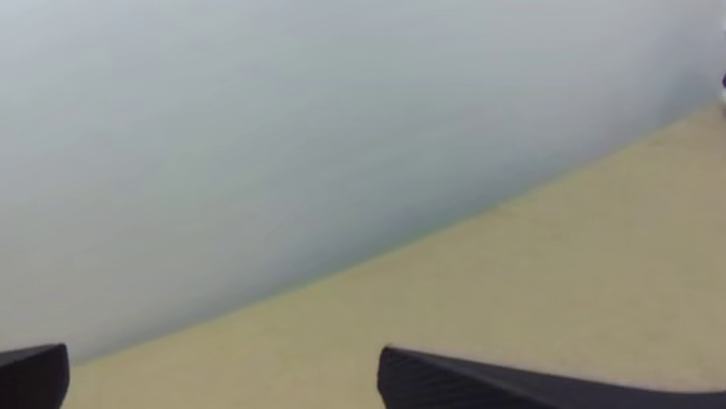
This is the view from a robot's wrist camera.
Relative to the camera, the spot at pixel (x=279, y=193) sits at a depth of 582 mm.
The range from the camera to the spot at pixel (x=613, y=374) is 267 mm.
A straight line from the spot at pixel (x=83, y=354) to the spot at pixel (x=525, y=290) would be 467 mm long.
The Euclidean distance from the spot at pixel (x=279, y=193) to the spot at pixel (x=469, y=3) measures 350 mm.
